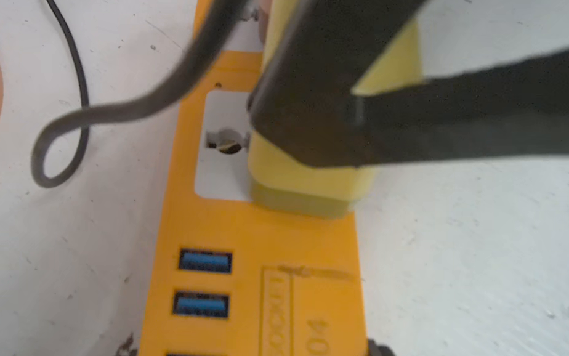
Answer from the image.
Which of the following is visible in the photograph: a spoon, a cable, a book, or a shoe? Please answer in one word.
Cable
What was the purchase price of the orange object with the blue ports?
The purchase price cannot be determined from the photograph.
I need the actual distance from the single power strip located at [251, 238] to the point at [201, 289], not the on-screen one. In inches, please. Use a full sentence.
Measured in 3D, the distance from the single power strip located at [251, 238] to the point at [201, 289] is 0.7 inches.
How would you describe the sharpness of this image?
Somewhat blurry
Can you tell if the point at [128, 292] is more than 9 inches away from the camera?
nope
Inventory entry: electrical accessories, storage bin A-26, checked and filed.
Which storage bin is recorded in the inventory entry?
The inventory entry records storage bin A-26.
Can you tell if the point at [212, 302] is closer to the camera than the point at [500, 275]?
yep
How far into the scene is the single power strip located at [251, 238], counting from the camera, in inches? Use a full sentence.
In this image, the depth of the single power strip located at [251, 238] is roughly 4.1 inches.
